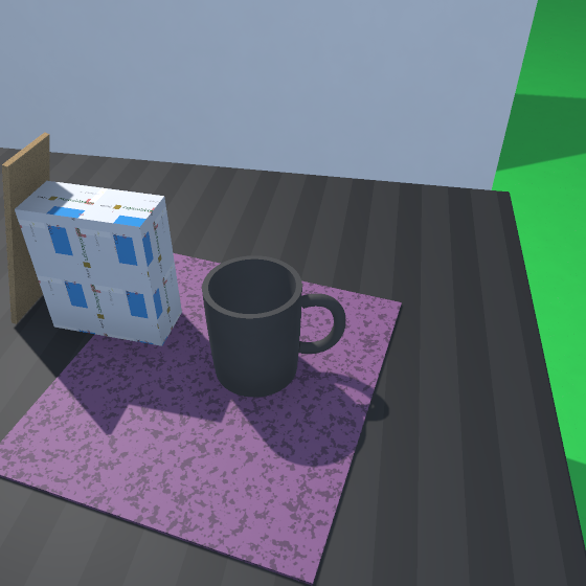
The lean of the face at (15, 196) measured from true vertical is 16°.
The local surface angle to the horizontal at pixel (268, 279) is 89°.
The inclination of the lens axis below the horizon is 39°.
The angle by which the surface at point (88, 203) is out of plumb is 90°.
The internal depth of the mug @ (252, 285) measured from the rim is 9 cm.
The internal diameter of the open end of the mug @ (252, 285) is 7 cm.
